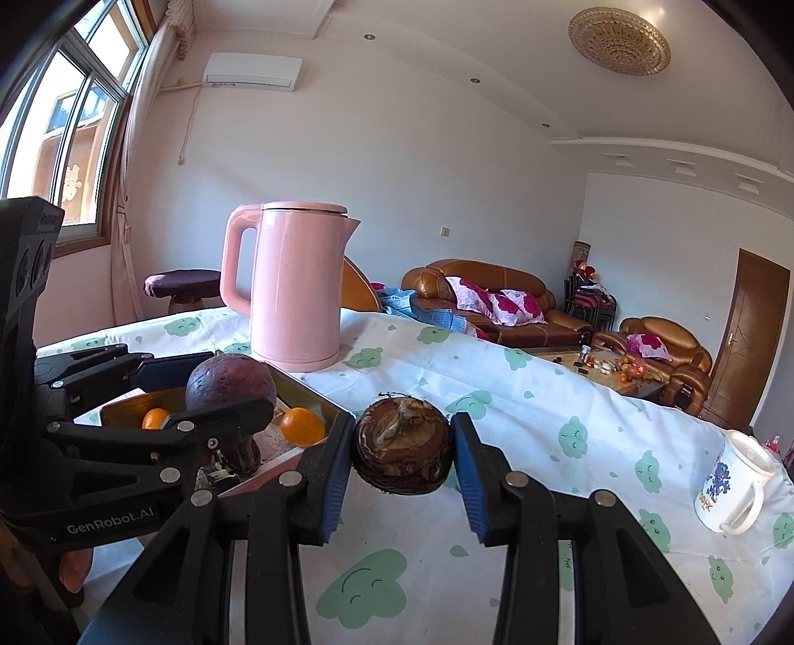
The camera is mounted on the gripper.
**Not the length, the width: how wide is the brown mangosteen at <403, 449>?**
3.6 cm

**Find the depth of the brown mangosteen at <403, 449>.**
9.9 cm

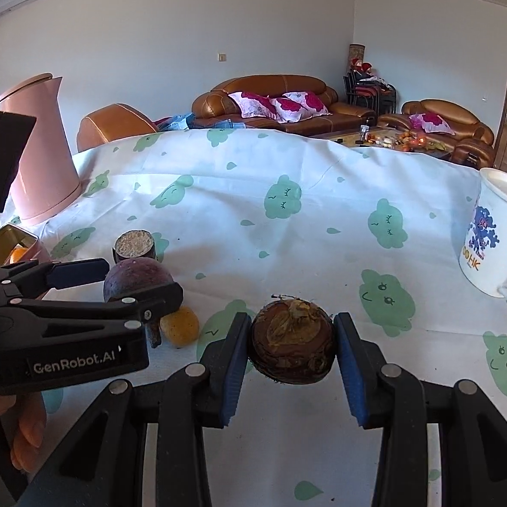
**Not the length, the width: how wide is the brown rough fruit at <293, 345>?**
3.5 cm

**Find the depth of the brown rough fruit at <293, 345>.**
9.9 cm

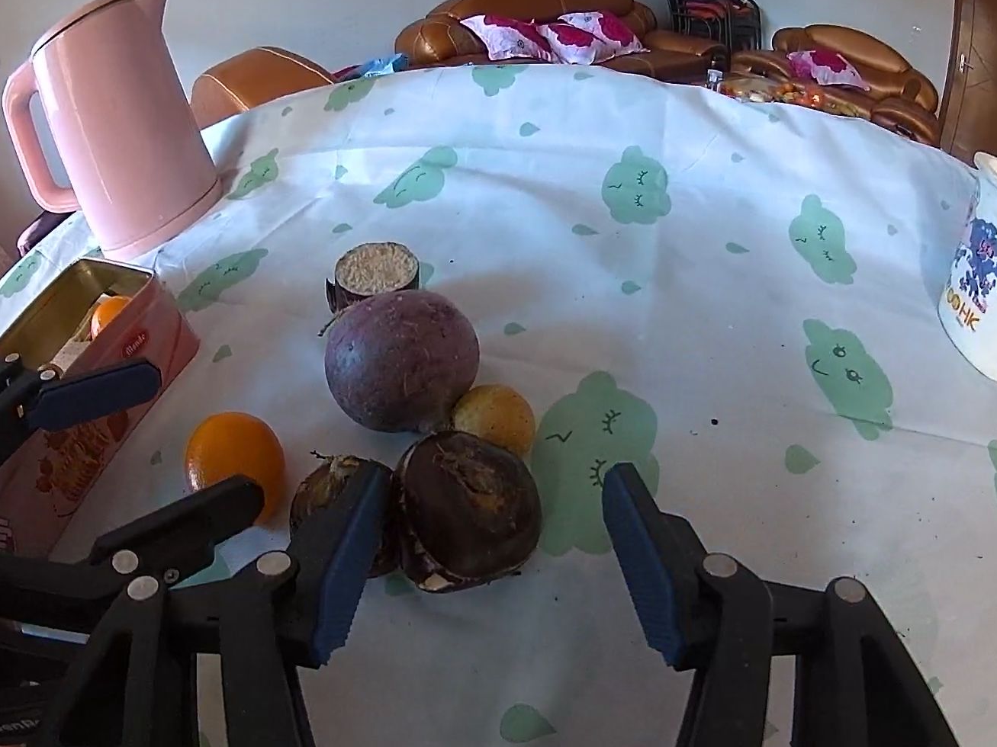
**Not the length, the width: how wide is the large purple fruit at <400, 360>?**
5.1 cm

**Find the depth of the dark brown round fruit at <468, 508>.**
10.9 cm

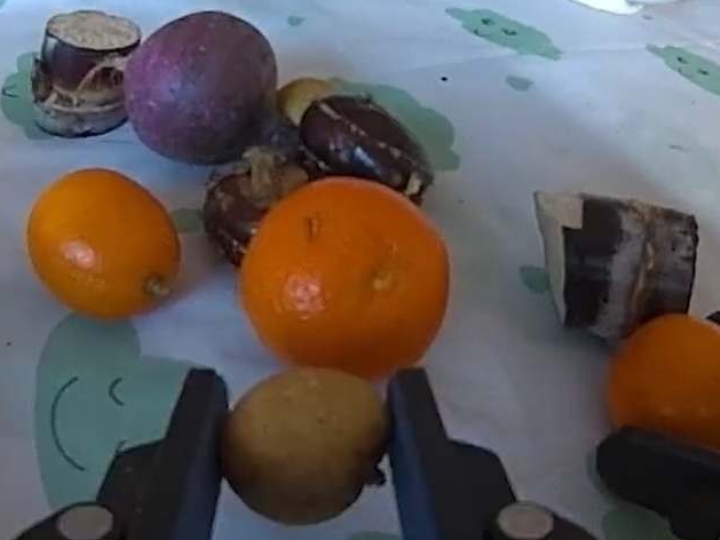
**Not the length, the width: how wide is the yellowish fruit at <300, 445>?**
2.4 cm

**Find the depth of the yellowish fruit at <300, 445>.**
10.0 cm

